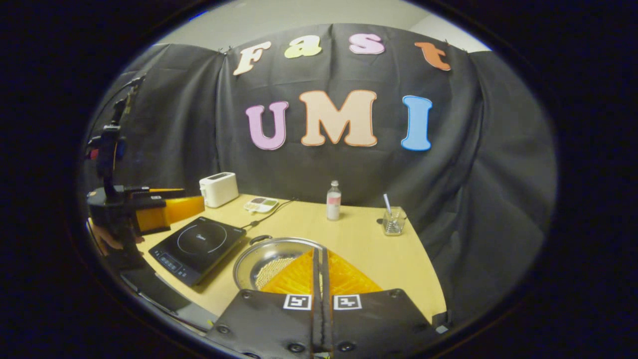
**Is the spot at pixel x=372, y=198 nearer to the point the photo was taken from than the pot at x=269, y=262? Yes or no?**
no

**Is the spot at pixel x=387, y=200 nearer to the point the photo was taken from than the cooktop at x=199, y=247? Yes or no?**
no

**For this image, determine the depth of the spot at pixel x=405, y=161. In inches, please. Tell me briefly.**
In this image, the depth of the spot at pixel x=405, y=161 is roughly 28.4 in.

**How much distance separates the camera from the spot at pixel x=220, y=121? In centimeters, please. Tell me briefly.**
The z-distance from the camera to the spot at pixel x=220, y=121 is 84.3 cm.

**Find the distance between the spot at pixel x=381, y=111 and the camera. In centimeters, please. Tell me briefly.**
The spot at pixel x=381, y=111 lies at roughly 66.6 cm from the camera.

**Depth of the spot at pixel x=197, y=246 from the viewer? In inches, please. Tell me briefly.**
Looking through the camera, the spot at pixel x=197, y=246 is about 14.2 in away.

